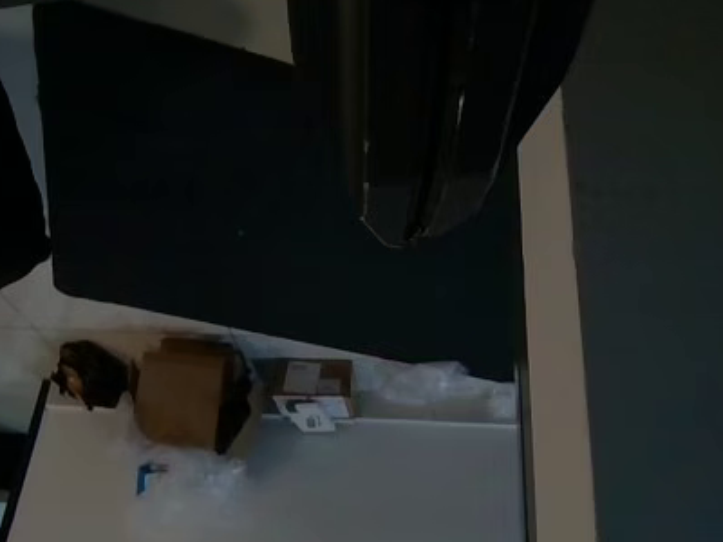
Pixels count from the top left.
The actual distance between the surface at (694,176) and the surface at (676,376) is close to 11.2 centimeters.
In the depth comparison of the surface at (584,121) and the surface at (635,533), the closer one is the surface at (635,533).
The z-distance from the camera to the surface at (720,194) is 36.8 centimeters.
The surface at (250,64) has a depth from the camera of 108.2 centimeters.
